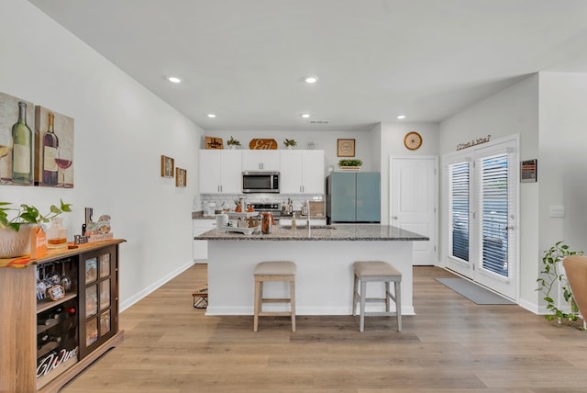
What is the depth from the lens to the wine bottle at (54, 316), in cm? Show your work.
Edges: (37, 321), (76, 309)
True size parallel to the image plane ≈ 28.2 cm
Apparent size = √((76 - 37)² + (321 - 309)²) = 41 px
Focal length ≈ 280 px
Distance from the camera = focal length · true size / apparent size = 280 · 28.2 / 41 = 192.6 cm
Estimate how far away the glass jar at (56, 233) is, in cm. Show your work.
Edges: (56, 217), (56, 248)
True size parallel to the image plane ≈ 21.3 cm
Apparent size = 248 - 217 = 31 px
Distance from the camera = focal length · true size / apparent size = 280 · 21.3 / 31 = 192.4 cm
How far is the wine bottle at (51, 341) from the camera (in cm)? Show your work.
Edges: (37, 342), (61, 340)
True size parallel to the image plane ≈ 15.6 cm
Apparent size = √((61 - 37)² + (342 - 340)²) = 24 px
Distance from the camera = focal length · true size / apparent size = 280 · 15.6 / 24 = 182.0 cm
